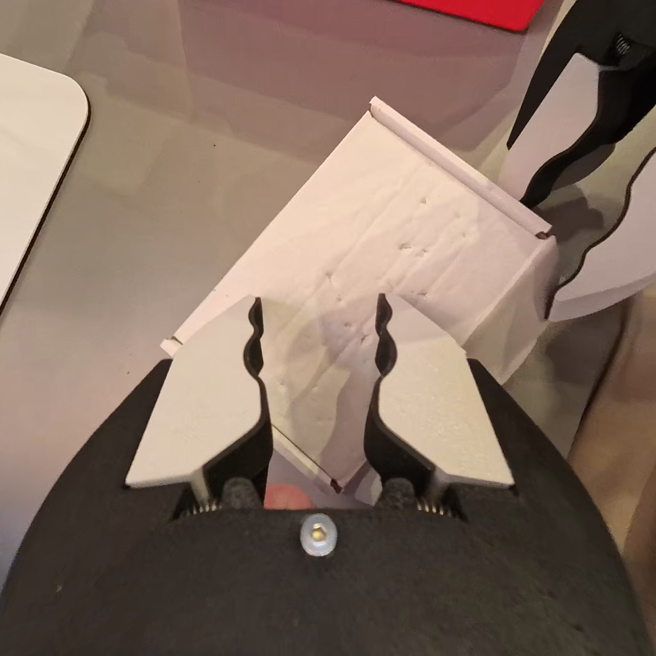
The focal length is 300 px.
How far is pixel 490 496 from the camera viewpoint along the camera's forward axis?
5.9cm

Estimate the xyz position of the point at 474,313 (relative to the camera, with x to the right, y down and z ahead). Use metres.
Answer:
(0.067, -0.007, 0.141)

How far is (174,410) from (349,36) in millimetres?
265

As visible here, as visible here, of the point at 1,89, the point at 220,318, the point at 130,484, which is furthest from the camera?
the point at 1,89

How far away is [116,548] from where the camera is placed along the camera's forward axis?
0.051 meters

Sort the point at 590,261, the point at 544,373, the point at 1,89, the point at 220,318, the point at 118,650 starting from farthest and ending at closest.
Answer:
the point at 1,89
the point at 544,373
the point at 590,261
the point at 220,318
the point at 118,650

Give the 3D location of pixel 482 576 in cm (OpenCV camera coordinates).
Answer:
(2.3, 3.6, 4.6)

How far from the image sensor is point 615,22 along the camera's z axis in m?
0.107

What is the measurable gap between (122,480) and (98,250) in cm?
20.3

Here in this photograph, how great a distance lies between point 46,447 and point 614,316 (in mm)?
365

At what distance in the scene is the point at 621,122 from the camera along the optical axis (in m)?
0.121

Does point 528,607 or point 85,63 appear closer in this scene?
point 528,607

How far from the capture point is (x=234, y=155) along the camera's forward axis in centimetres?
20.5

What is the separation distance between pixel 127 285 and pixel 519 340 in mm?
239

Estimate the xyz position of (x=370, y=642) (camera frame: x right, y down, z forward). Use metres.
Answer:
(0.005, 0.040, 0.040)

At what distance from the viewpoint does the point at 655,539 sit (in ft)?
0.588

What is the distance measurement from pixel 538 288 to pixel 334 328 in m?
0.101

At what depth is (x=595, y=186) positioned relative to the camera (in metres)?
0.194

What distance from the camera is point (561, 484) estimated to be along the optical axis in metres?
0.061

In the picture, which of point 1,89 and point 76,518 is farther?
point 1,89

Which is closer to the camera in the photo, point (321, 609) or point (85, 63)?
point (321, 609)

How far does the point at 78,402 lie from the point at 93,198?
0.139 metres

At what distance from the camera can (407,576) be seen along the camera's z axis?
45mm
